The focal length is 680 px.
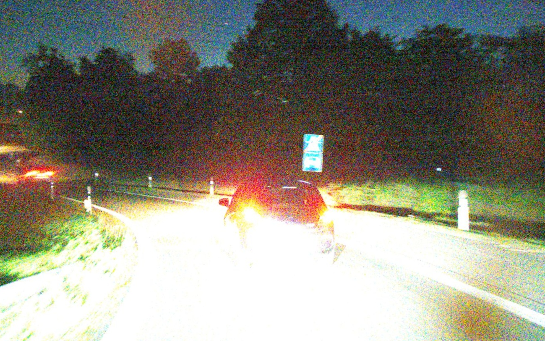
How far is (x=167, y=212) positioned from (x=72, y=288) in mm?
19611

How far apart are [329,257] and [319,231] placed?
405 mm

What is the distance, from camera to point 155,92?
8017 centimetres

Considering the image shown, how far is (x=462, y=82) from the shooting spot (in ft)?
99.9

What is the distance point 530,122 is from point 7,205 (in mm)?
37943

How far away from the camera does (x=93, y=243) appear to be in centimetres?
1146

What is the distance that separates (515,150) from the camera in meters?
53.7

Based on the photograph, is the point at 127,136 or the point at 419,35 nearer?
the point at 419,35

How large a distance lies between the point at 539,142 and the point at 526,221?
22.0m

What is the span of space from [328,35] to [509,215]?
16792 mm

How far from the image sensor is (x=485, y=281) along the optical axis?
9820 mm

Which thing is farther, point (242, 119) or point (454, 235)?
point (242, 119)

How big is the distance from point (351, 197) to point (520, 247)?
23330 millimetres

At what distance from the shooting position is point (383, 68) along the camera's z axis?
3492 centimetres

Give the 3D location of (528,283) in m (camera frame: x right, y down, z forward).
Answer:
(3.67, 1.54, 9.56)

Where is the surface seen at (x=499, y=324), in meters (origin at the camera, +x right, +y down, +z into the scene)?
(2.38, 1.54, 7.02)

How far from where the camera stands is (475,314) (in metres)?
7.49

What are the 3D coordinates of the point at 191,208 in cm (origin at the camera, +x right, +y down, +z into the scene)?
(-354, 157, 2960)

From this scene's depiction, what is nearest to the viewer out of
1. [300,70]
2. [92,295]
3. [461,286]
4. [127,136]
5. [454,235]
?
[92,295]

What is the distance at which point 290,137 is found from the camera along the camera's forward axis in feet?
142

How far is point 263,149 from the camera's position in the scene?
42.2m

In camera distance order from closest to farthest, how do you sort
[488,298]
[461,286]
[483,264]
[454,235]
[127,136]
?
[488,298] < [461,286] < [483,264] < [454,235] < [127,136]

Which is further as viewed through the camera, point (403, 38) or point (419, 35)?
point (403, 38)
